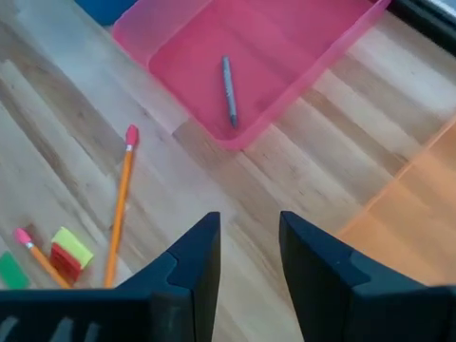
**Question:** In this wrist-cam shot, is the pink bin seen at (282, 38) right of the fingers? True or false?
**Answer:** True

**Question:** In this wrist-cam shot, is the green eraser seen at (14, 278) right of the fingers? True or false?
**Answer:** False

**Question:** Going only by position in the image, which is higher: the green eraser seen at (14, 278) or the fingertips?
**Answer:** The fingertips

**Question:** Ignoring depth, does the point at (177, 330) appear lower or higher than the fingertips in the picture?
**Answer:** Lower

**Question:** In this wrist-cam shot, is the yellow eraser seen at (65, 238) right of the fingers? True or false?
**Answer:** False

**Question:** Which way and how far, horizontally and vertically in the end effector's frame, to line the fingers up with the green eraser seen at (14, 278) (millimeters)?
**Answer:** 250 mm left; 179 mm down

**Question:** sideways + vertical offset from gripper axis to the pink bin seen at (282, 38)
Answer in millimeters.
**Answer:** 55 mm right; 76 mm up

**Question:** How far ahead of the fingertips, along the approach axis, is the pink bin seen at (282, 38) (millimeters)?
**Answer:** 293 mm

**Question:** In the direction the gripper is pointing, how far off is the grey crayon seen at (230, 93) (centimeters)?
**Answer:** 26.1 cm

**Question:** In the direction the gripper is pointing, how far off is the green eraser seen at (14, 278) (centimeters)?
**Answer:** 18.5 cm

